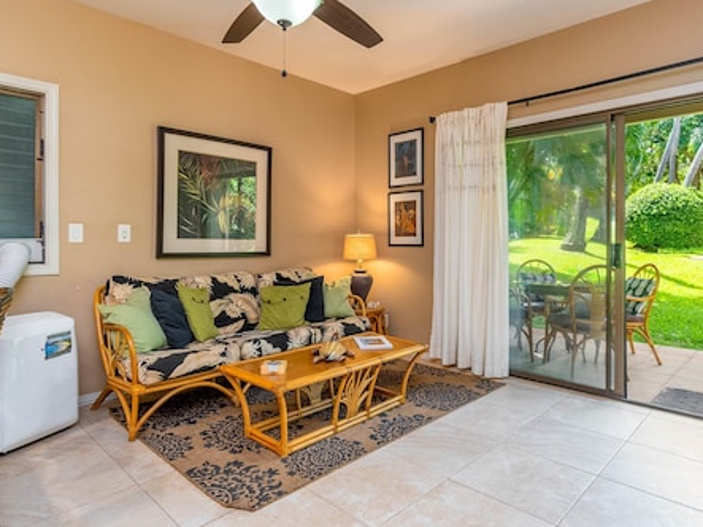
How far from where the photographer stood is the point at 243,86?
160 inches

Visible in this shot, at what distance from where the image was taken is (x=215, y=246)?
3929 mm

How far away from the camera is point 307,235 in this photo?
4613 millimetres

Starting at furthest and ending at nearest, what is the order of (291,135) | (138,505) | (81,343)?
(291,135), (81,343), (138,505)

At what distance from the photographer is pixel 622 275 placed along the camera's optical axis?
312 cm

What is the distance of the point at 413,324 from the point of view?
14.8ft

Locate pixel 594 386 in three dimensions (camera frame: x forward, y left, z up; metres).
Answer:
(3.28, -1.83, -0.92)

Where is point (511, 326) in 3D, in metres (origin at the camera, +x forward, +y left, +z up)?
(3.76, -1.38, -0.53)

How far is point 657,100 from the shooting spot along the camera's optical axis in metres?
2.84

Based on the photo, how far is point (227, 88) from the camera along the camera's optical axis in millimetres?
3952

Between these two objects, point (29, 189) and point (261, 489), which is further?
point (29, 189)

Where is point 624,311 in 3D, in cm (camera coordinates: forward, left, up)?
(313, -198, -35)

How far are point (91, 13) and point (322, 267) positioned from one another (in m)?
2.82

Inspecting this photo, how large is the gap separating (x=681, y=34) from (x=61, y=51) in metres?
4.13

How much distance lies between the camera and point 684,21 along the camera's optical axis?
8.94 feet

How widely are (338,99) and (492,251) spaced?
8.06 ft

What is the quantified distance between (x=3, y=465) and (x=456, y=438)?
7.77 feet

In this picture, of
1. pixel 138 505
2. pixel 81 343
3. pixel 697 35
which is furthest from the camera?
pixel 81 343

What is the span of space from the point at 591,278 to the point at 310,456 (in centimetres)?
238

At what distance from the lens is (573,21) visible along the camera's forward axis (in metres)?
3.19

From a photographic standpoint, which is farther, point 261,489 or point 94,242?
point 94,242

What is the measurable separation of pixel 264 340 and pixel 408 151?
7.71ft

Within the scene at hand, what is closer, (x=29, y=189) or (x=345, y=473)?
(x=345, y=473)
